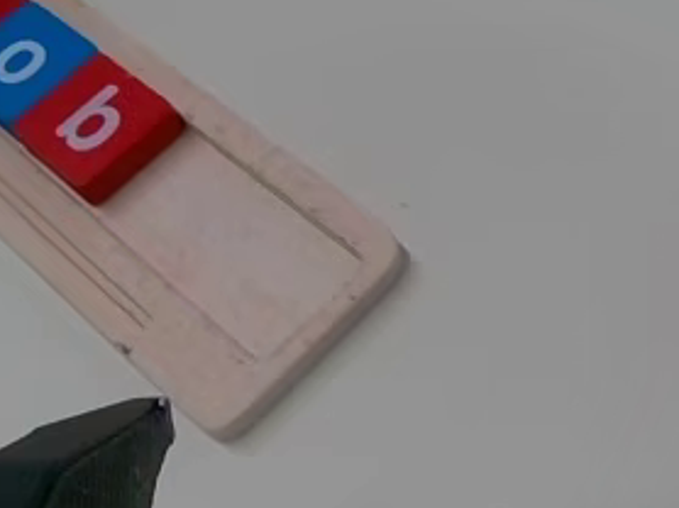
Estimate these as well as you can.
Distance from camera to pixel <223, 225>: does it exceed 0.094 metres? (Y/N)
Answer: Y
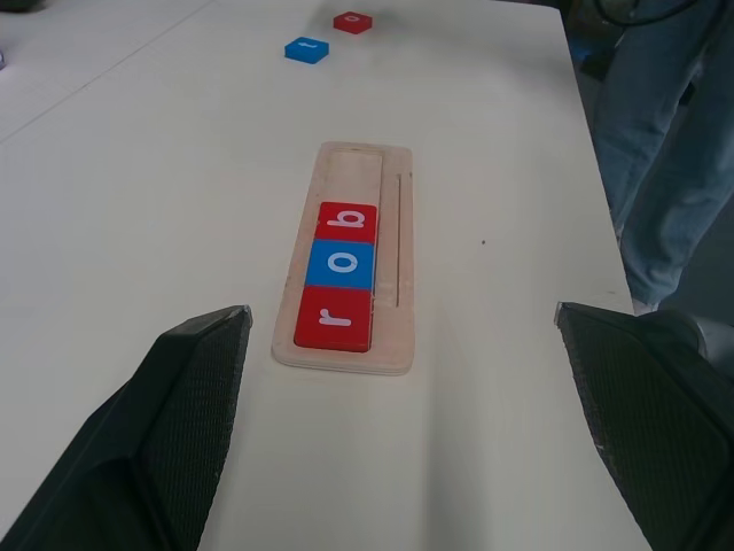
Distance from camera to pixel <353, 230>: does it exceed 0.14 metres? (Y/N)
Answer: Y
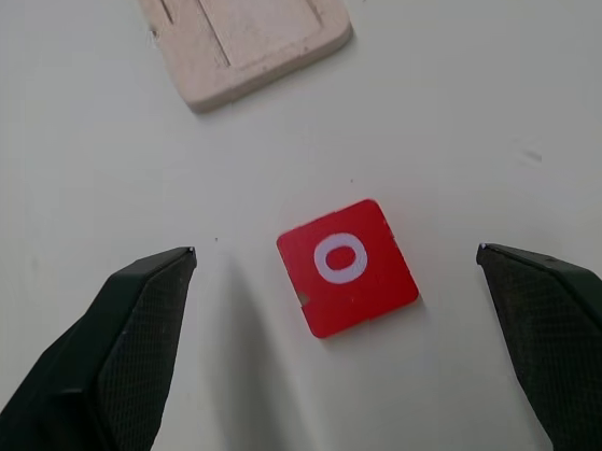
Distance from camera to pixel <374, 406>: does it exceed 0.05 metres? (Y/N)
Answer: Y
